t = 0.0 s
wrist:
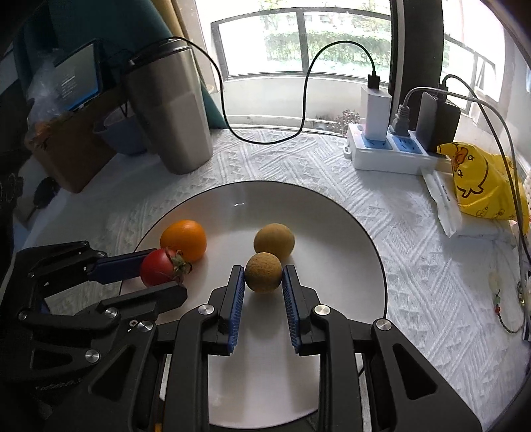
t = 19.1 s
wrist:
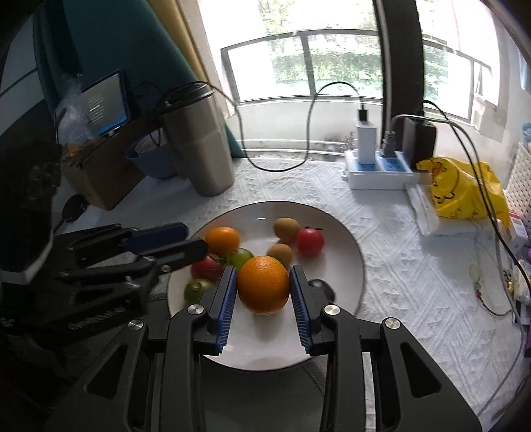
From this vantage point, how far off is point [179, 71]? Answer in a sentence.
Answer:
Seen from the camera, point [179, 71] lies at a depth of 25 centimetres.
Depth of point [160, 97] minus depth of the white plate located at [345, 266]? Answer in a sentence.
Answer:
With the white plate located at [345, 266] set to zero depth, point [160, 97] sits at 25 centimetres.
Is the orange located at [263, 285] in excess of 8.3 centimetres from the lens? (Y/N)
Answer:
Y
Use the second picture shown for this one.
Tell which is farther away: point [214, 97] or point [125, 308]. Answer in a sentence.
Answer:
Checking point [214, 97] against point [125, 308], the farther from the camera turns out to be point [214, 97].
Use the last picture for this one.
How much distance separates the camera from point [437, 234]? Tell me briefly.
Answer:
Point [437, 234] appears at a camera distance of 16 centimetres.
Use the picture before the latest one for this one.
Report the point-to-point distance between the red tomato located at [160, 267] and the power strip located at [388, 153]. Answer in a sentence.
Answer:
A straight line from the red tomato located at [160, 267] to the power strip located at [388, 153] would be 23 centimetres long.
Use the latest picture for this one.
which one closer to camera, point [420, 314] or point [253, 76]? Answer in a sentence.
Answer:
Comparing point [420, 314] with point [253, 76], the nearer to the camera is point [420, 314].
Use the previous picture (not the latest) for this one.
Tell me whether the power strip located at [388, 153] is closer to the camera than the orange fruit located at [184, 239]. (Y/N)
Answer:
N
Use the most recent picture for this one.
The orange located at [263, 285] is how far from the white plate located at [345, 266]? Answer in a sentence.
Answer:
In the real scene, the white plate located at [345, 266] and the orange located at [263, 285] are separated by 9 centimetres, point to point.
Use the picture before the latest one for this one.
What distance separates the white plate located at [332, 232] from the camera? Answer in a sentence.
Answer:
The white plate located at [332, 232] has a depth from the camera of 14 centimetres.
